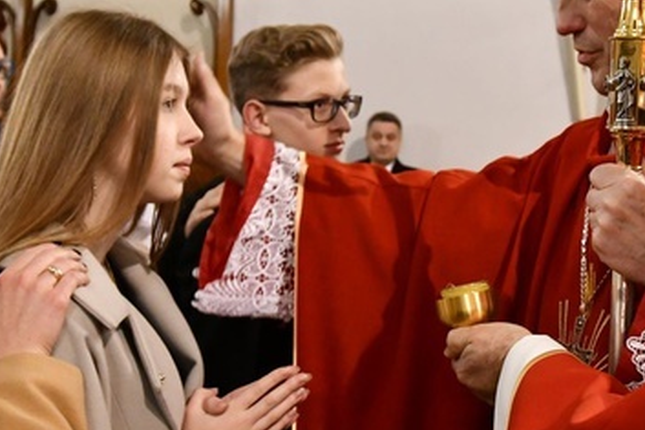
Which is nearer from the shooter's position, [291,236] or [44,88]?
[44,88]

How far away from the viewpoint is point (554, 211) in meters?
2.25

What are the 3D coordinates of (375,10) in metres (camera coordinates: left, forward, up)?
(-0.31, 7.35, 1.20)

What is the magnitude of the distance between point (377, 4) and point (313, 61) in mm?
3976

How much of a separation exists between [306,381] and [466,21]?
536cm

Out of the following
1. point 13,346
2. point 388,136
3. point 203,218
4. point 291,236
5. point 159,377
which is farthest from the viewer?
point 388,136

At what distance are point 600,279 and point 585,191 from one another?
24 centimetres

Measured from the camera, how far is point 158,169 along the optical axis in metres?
2.07

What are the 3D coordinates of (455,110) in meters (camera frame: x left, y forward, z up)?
(-0.78, 7.27, 0.61)

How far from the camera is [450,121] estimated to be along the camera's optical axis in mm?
7273

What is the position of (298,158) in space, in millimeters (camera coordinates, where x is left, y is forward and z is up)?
(47, 2526, 114)

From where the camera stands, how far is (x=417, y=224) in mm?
2435

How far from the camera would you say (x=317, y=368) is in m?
2.42

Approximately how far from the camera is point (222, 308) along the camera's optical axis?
7.98 feet

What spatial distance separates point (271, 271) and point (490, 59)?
5000 mm

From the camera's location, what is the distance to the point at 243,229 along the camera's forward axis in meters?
2.47

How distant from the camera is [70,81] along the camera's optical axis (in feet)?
6.56

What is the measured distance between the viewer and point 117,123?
200 centimetres

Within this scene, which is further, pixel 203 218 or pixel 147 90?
pixel 203 218

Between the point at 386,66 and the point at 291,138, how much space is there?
3.94 metres

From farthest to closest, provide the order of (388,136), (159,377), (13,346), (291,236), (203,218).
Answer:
(388,136)
(203,218)
(291,236)
(159,377)
(13,346)

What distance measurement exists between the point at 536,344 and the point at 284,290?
915mm

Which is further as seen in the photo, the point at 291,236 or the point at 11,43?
the point at 11,43
